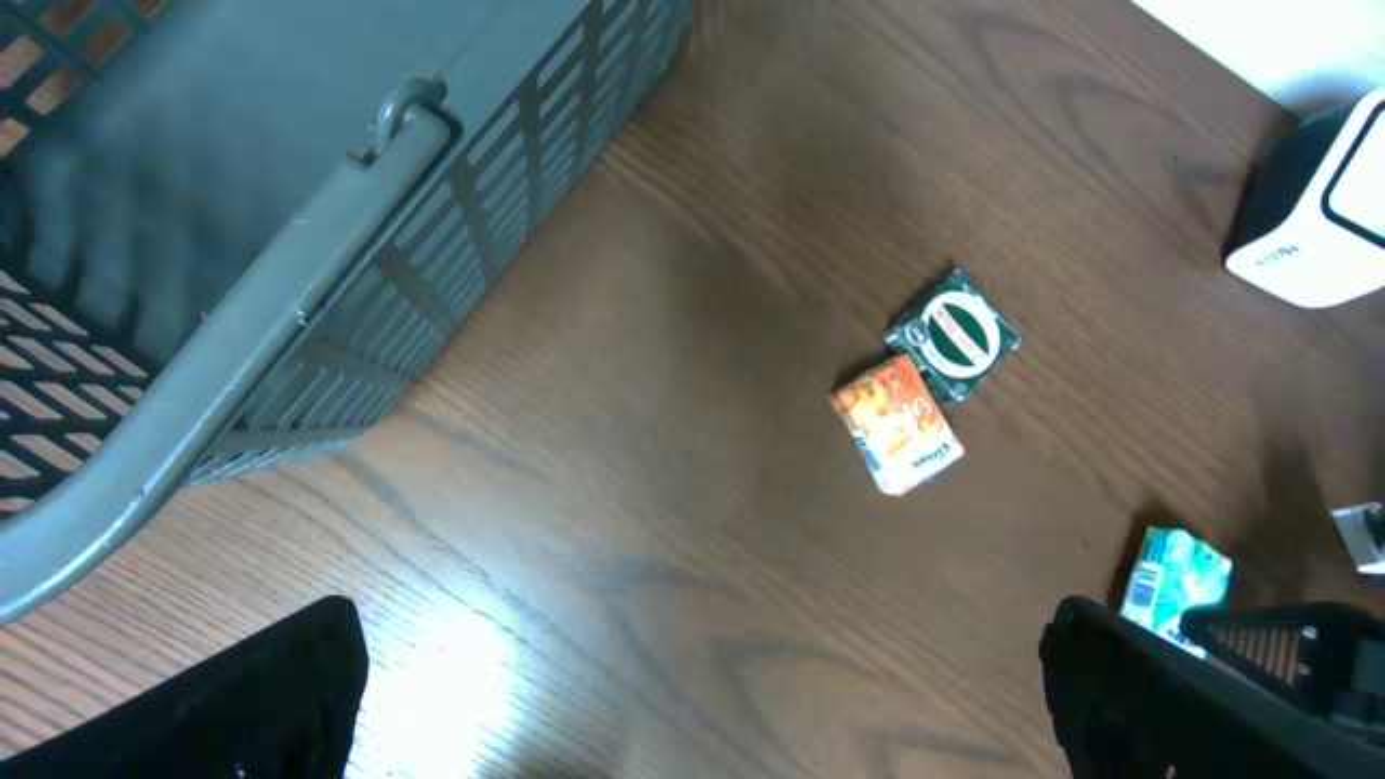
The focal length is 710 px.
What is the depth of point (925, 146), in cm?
48.9
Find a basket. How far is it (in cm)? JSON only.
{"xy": [146, 412], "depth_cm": 16.3}
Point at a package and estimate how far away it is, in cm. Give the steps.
Pixel: (888, 407)
Opposite edges: (866, 372), (928, 479)
Size in pixels = √((928 - 866)² + (479 - 372)²) = 124 px
Physical size ≈ 7.6 cm
Depth = focal length · physical size / size in pixels = 710 · 7.6 / 124 = 43.5 cm
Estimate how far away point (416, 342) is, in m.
0.345
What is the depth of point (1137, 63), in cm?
52.5
